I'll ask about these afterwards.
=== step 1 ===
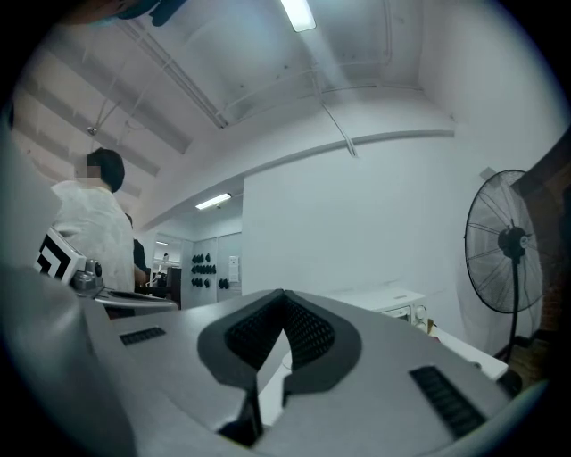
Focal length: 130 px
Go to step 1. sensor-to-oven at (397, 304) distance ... 0.3 meters
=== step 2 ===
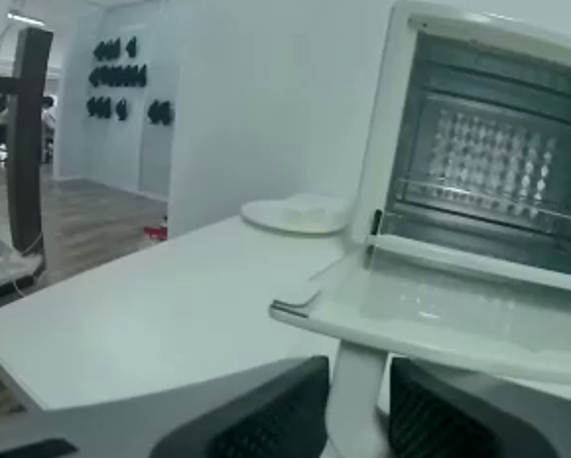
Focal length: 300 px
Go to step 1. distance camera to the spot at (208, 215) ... 4.0 meters
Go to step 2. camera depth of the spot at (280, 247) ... 0.3 meters
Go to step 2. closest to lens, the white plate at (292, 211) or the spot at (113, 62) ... the white plate at (292, 211)
